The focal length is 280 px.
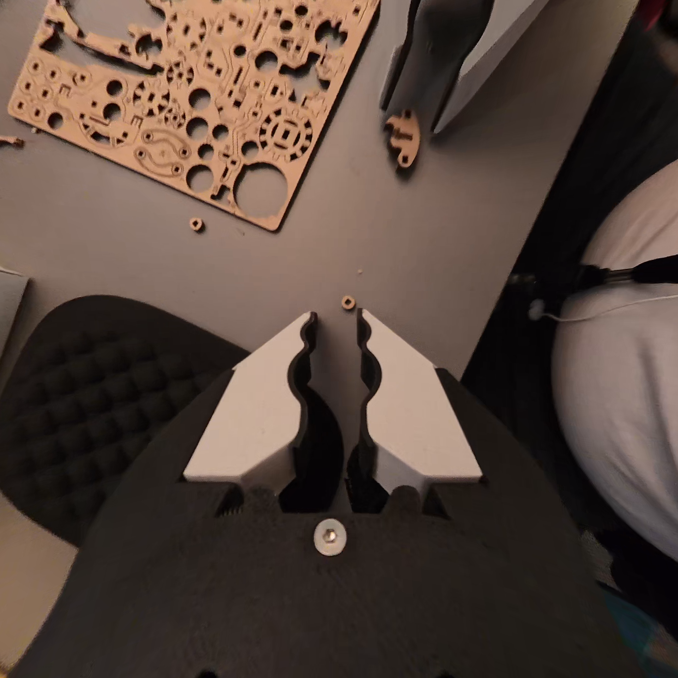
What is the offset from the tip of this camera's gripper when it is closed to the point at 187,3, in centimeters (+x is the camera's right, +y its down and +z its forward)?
(-8.6, -17.7, 1.0)

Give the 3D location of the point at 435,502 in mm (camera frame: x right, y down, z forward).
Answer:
(21, 35, 60)

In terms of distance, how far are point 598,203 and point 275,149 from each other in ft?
0.972

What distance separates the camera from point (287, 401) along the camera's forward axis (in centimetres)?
8.3

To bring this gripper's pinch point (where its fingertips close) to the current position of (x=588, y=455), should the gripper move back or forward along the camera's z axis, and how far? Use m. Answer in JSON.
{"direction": "forward", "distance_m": 0.081}

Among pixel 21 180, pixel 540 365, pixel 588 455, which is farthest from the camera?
pixel 540 365

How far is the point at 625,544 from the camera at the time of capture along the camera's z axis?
0.395 meters

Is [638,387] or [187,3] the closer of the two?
[187,3]

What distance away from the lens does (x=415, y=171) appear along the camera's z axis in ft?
0.514

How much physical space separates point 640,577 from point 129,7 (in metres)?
0.792

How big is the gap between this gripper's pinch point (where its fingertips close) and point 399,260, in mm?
45

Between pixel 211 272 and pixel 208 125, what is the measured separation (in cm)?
8.3

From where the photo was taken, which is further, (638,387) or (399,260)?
(638,387)

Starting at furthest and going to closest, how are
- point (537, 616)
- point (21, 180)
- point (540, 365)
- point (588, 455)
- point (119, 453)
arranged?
1. point (540, 365)
2. point (588, 455)
3. point (21, 180)
4. point (119, 453)
5. point (537, 616)

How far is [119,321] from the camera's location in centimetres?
14.7

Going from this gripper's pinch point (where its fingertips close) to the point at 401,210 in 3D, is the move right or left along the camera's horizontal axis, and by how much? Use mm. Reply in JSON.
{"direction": "right", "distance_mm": 35}

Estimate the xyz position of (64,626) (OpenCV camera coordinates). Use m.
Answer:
(-0.042, 0.044, 0.044)

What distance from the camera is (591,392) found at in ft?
0.700

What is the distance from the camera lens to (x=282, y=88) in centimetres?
15.8

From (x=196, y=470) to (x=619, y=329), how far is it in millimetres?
265

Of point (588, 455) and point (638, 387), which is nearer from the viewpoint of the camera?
point (638, 387)

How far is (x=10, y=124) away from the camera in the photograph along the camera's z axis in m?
0.173

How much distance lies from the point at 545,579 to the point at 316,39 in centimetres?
24.3

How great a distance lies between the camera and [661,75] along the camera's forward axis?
256 millimetres

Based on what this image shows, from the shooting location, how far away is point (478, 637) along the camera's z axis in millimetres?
40

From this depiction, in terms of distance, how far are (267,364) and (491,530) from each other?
0.074m

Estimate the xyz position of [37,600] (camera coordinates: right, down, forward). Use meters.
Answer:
(-0.175, 0.151, 0.165)
